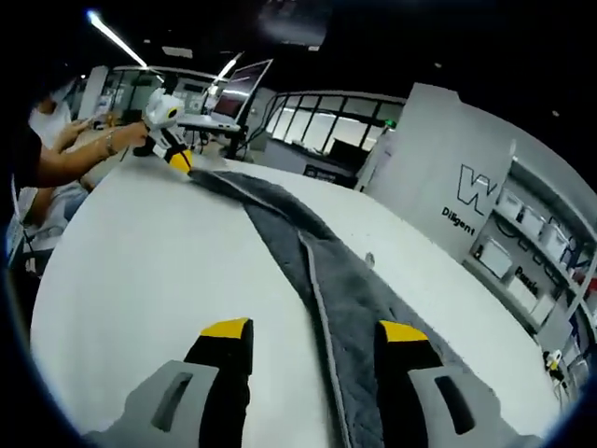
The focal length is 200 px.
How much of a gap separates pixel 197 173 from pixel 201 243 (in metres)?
0.204

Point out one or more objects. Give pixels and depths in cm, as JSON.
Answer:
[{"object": "towel", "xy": [350, 300], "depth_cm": 21.7}, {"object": "monitor", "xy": [239, 93], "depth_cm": 50.7}]

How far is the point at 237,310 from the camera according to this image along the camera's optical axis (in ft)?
0.554

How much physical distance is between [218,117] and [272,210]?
507mm

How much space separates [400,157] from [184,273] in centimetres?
286.8

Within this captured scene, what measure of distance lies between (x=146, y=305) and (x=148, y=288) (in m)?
0.020

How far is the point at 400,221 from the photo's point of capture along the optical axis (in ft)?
2.929

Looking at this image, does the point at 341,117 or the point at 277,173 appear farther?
the point at 341,117

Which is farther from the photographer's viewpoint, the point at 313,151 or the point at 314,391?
the point at 313,151

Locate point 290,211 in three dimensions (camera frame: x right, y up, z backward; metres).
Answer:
(-0.033, 0.038, -0.357)

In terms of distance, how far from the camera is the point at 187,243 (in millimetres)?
215

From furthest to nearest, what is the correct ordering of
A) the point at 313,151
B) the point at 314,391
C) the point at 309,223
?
the point at 313,151 → the point at 309,223 → the point at 314,391

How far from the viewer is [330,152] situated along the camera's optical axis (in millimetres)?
3940

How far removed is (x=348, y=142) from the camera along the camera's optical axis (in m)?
3.850

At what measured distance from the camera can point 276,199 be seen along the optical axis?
1.212 feet

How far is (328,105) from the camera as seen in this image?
421.7 centimetres

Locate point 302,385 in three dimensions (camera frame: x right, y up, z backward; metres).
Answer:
(-0.005, -0.124, -0.125)

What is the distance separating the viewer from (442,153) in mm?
2016
